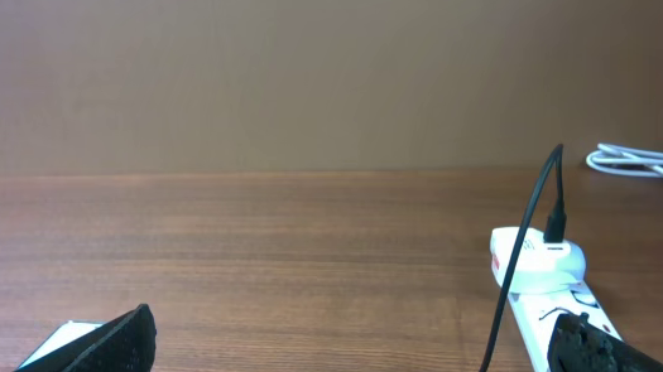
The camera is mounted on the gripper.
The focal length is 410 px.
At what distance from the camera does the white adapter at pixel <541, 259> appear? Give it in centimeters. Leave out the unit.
32.0
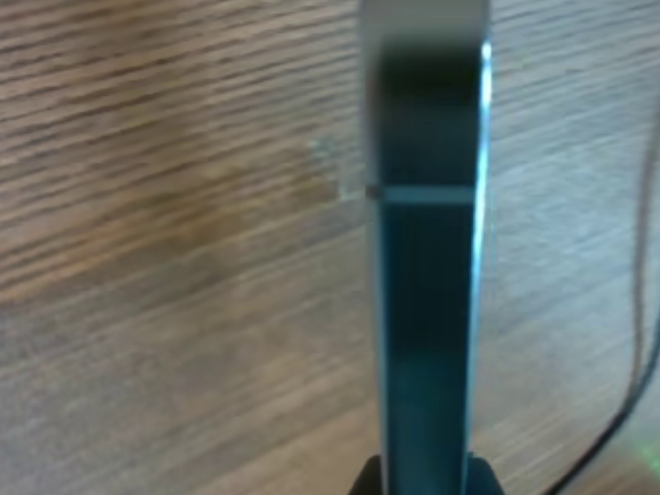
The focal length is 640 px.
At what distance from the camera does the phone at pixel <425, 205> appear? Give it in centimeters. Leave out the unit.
5.0
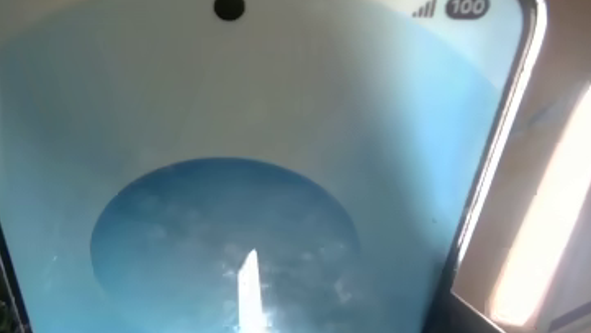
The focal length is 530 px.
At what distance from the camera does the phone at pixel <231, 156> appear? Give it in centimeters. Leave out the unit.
6.9
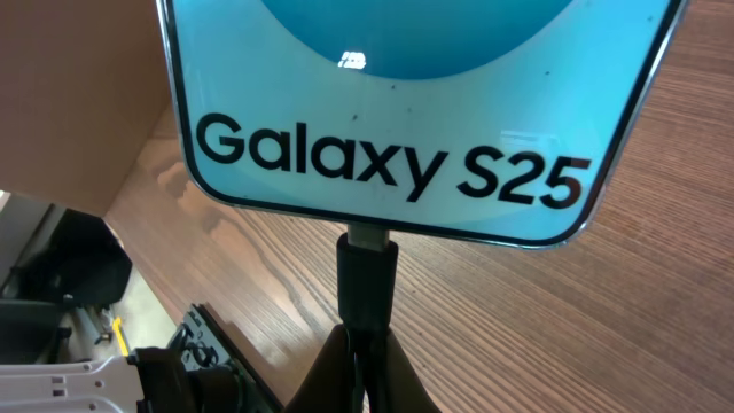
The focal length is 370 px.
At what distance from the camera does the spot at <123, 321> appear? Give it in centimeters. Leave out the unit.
200.9
